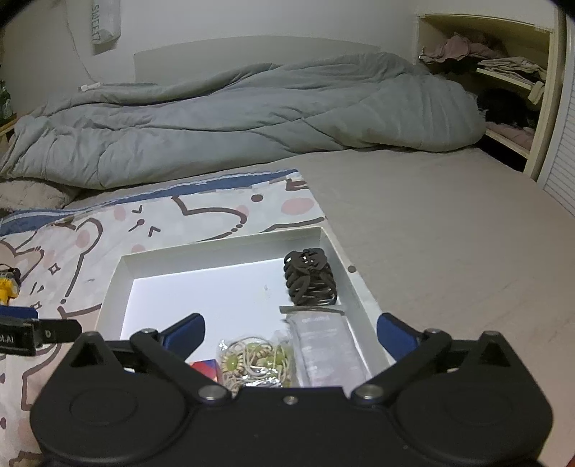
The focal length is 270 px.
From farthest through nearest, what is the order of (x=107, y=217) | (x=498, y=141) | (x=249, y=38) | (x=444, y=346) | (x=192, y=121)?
(x=249, y=38) → (x=498, y=141) → (x=192, y=121) → (x=107, y=217) → (x=444, y=346)

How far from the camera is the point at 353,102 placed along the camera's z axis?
752 millimetres

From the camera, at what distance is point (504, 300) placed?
34.1 cm

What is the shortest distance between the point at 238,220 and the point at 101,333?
31.9 centimetres

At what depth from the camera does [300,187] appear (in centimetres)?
53.9

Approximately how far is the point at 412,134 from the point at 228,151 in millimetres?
584

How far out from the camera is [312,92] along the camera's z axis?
75.3 cm

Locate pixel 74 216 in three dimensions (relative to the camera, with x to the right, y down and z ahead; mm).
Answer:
(-507, -78, 461)

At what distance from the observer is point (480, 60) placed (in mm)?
752

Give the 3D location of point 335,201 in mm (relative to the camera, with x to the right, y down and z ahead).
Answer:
(89, -103, 562)

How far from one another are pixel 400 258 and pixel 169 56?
1.19 metres

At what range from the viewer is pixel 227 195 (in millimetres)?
542

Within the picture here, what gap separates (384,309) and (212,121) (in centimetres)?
64.7

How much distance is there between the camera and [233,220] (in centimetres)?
49.8

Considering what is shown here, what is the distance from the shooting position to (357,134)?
0.74m

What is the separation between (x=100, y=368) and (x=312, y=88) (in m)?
1.00

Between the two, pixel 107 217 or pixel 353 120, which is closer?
pixel 107 217

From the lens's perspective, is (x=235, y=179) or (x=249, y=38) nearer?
(x=235, y=179)

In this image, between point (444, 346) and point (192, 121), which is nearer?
point (444, 346)

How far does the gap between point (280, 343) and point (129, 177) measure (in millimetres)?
635

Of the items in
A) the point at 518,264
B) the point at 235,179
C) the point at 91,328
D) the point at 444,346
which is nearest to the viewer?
the point at 444,346

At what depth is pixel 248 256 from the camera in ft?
1.30

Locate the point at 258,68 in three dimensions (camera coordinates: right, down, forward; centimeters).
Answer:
(-13.9, -72.6, 88.9)
